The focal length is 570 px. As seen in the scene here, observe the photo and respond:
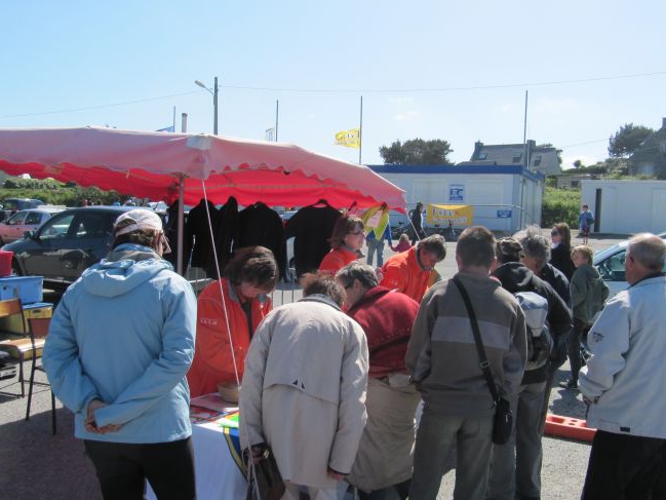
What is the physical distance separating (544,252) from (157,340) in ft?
8.99

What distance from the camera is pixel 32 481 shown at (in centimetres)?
391

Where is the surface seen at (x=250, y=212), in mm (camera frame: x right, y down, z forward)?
(-886, -408, 6197)

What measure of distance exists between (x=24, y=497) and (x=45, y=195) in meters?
38.2

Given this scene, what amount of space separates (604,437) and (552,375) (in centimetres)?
95

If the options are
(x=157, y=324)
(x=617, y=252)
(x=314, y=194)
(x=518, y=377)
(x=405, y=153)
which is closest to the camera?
(x=157, y=324)

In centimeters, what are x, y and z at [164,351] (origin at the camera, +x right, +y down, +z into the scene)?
(-67, 41, 228)

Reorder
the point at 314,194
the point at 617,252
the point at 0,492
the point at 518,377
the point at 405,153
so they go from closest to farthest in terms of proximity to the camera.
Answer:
the point at 518,377
the point at 0,492
the point at 314,194
the point at 617,252
the point at 405,153

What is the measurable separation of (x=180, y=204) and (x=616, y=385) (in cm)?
347

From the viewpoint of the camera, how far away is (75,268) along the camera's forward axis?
1048cm

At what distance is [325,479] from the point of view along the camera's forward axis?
100 inches

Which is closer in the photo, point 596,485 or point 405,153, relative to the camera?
point 596,485

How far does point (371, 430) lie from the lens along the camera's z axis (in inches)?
127

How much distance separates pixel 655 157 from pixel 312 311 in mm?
74494

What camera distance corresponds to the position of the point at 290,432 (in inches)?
98.3

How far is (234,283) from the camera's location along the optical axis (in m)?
3.35

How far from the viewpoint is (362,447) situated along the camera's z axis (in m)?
3.24

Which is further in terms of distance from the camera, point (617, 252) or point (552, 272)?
point (617, 252)

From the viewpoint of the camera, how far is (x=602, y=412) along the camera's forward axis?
110 inches

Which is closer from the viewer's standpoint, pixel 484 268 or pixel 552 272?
pixel 484 268

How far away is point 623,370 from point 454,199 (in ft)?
90.9

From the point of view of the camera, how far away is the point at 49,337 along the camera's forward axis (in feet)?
7.75

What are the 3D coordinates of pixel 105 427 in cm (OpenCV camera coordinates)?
(-89, 69, 221)
